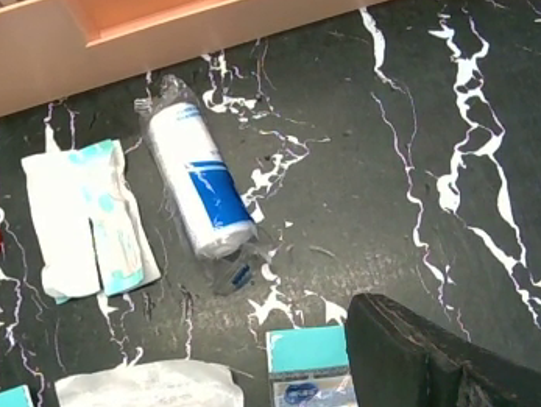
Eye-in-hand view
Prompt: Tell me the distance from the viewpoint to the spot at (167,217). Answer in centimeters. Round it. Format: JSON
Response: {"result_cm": 34}

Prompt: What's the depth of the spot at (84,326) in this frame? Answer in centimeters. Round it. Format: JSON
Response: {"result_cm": 32}

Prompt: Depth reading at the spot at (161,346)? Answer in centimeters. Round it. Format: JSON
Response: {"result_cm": 32}

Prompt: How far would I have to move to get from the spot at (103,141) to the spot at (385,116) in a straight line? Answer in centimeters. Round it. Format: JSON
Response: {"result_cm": 16}

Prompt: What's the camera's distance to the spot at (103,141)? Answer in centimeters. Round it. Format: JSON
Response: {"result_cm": 34}

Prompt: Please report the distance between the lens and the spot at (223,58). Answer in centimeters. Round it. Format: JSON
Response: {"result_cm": 37}

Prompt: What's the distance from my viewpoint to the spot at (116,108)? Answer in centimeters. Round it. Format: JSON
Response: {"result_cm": 36}

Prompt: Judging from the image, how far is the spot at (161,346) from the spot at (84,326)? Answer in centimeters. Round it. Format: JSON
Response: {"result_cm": 4}

